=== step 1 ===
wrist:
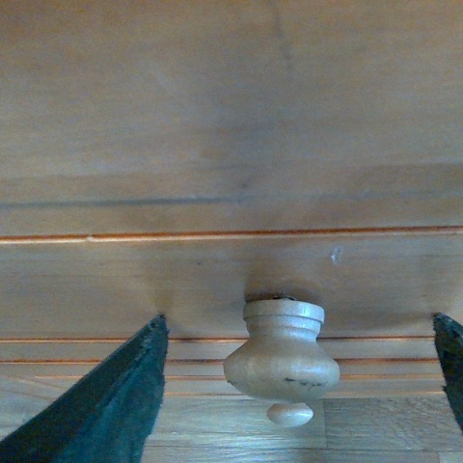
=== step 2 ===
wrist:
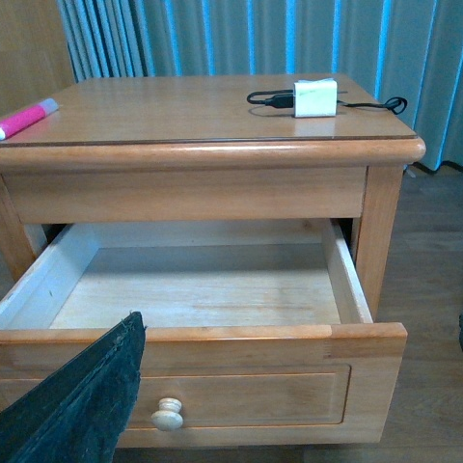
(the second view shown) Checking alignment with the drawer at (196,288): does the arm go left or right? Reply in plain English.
To center on the drawer at (196,288), the arm must translate left.
